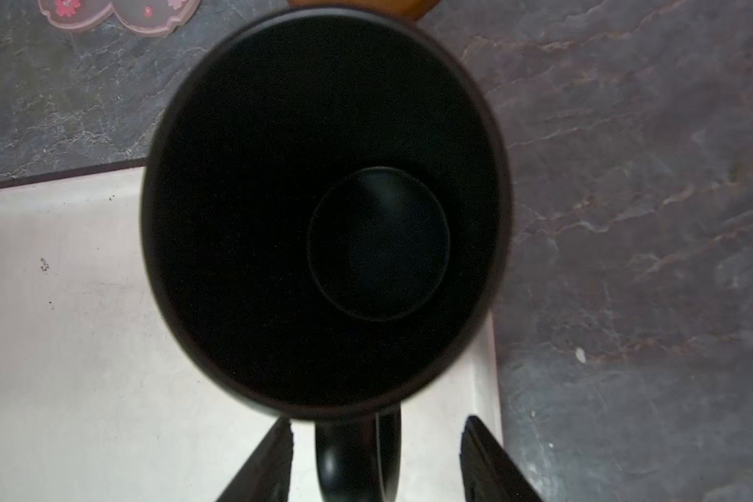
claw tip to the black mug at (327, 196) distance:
10.3 cm
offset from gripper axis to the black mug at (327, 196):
left: 2.3 cm; up: 4.0 cm
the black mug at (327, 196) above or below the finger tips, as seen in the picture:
above
